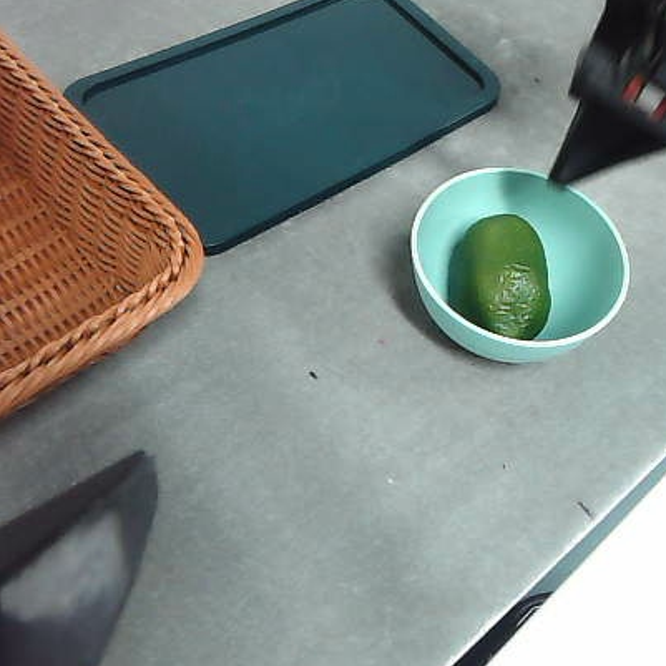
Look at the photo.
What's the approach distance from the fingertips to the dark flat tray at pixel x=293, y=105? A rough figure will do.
about 43 cm
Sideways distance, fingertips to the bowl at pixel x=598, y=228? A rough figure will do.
9 cm to the right
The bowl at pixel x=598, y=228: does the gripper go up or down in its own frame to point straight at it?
down
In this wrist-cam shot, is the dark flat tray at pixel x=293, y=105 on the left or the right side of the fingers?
left
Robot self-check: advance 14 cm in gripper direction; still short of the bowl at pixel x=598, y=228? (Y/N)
Y
